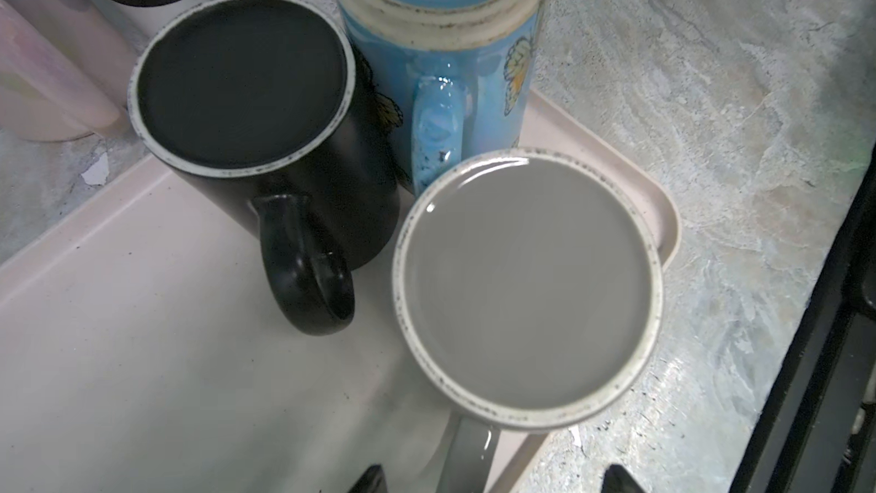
[INFO] the beige tray at (142, 388) forward separation from fingertips along the gripper's pointing direction (m): 0.083
[INFO] gripper advance to level with the blue mug at (434, 21) (m): 0.093
[INFO] the blue mug at (434, 21) side relative to gripper (left/right): left
[INFO] Image-frame vertical shift to point the jaws at the blue mug at (434, 21): up
[INFO] the beige tray at (142, 388) left-right relation to gripper: left
